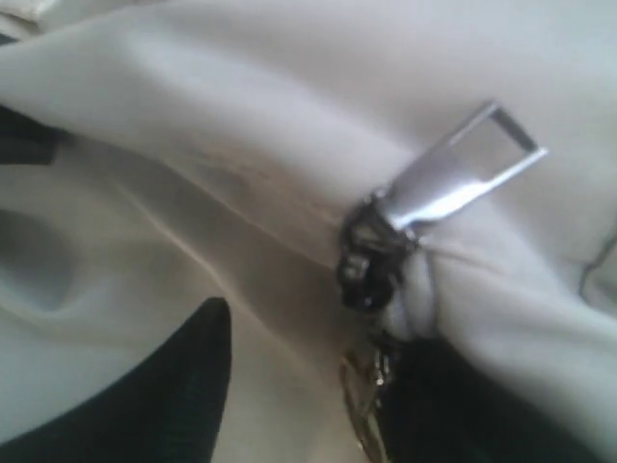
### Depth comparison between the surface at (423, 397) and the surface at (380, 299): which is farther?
That would be the surface at (380, 299).

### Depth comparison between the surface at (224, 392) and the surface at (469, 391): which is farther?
That would be the surface at (224, 392).

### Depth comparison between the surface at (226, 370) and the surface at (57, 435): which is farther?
That would be the surface at (226, 370).

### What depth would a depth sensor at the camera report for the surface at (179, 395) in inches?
Estimated at 3.0 inches.

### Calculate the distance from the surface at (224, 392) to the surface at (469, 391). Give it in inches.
Straight line: 2.1 inches.

